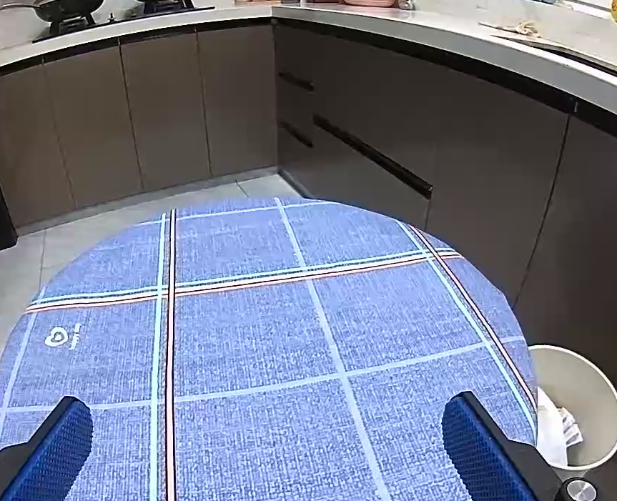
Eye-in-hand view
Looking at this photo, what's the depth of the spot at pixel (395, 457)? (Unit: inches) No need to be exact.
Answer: 12 in.
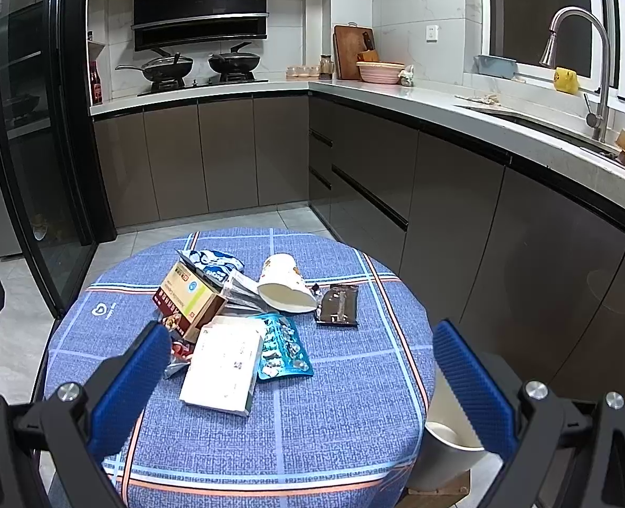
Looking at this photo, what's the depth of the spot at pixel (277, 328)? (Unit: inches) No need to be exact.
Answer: 16 in.
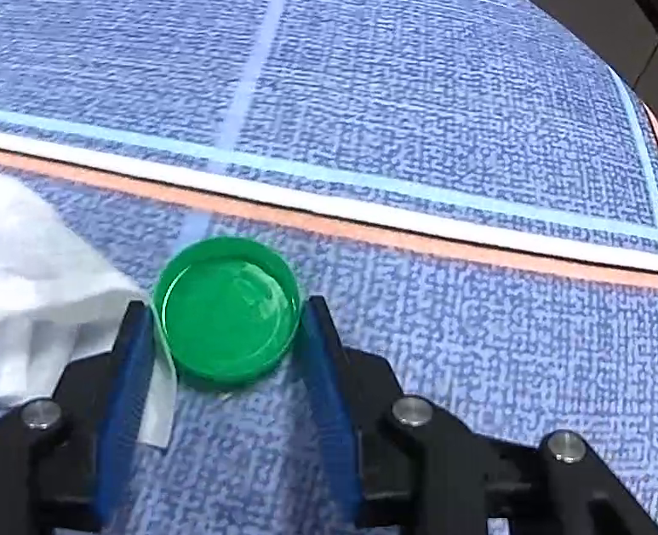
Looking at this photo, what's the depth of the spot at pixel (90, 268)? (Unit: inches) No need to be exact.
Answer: 5 in.
